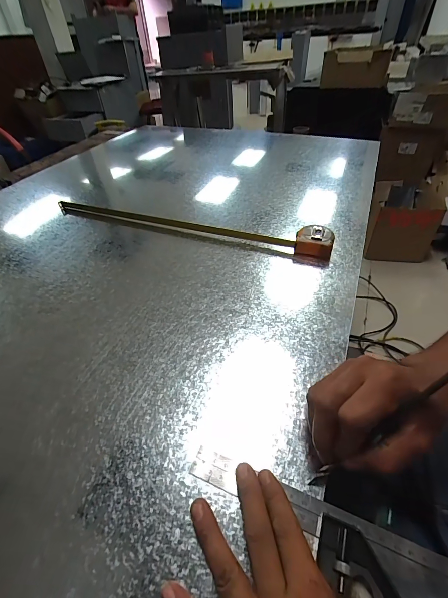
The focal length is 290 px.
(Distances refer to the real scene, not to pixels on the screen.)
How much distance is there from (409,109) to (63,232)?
1.78 m

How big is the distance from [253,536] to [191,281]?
313 millimetres

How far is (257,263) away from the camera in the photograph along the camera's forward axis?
46.7cm

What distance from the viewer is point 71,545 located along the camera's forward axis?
229 millimetres

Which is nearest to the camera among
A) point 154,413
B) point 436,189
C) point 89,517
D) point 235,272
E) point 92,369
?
point 89,517

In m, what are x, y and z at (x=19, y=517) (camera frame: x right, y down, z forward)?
(-0.171, 0.183, 0.243)

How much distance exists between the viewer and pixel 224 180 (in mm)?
2719

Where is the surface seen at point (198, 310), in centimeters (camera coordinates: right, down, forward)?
(-3.5, 1.6, 39.9)

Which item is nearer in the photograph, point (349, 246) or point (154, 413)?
point (154, 413)

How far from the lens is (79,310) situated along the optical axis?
0.41m

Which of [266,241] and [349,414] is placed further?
[266,241]

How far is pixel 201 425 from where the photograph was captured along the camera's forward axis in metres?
0.29

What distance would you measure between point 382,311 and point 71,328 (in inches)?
49.37

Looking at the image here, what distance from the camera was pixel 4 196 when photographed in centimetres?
68.3

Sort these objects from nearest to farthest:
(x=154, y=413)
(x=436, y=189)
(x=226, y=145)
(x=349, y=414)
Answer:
(x=349, y=414) → (x=154, y=413) → (x=226, y=145) → (x=436, y=189)

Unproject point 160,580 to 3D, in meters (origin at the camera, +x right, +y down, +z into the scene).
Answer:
(-0.046, 0.204, 0.211)

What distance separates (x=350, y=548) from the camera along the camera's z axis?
21.9cm

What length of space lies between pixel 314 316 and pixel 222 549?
265 mm

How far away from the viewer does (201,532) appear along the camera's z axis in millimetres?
219

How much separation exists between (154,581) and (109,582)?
0.107ft

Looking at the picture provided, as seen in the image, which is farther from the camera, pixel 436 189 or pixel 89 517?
pixel 436 189

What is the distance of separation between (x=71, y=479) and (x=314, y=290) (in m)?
0.36

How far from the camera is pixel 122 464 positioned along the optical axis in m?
0.27
